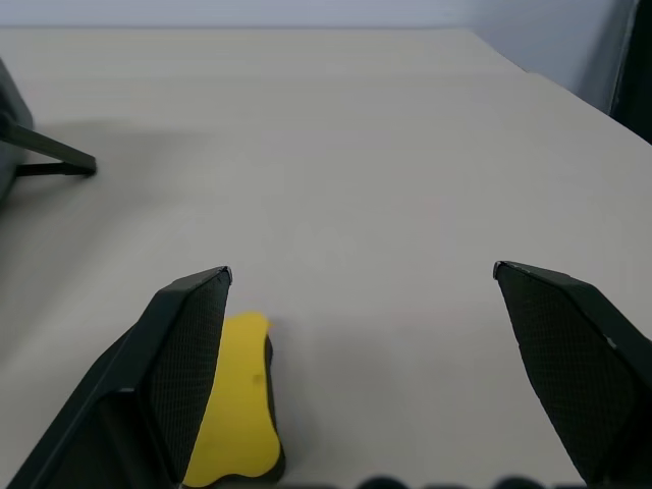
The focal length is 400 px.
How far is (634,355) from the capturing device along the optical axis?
2.43 inches

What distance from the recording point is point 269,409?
0.146 m

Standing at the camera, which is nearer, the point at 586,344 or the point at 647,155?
the point at 586,344

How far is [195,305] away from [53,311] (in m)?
0.160

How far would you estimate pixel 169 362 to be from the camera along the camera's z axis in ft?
0.217

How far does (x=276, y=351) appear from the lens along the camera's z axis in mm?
177

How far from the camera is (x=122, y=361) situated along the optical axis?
0.062m

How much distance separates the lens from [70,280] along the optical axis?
0.688 feet

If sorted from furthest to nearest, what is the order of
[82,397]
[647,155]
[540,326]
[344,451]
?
[647,155]
[344,451]
[540,326]
[82,397]

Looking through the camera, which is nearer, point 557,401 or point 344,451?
point 557,401

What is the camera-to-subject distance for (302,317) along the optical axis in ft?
0.631

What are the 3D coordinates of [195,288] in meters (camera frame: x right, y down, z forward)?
(-0.025, 0.009, 0.080)

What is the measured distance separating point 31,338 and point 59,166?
0.444ft

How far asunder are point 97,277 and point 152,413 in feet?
0.583

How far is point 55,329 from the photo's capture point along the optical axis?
188 mm

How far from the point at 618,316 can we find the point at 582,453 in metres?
0.025

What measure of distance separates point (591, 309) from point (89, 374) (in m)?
0.085

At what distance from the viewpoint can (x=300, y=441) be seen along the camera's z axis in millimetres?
150

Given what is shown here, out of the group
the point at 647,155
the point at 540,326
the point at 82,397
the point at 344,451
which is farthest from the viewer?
the point at 647,155

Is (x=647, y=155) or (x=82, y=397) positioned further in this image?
(x=647, y=155)

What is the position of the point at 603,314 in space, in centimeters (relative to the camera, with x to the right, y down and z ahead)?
(4.9, 1.2, 7.0)

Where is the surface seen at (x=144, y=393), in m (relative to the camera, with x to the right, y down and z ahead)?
(-0.026, 0.022, 0.058)
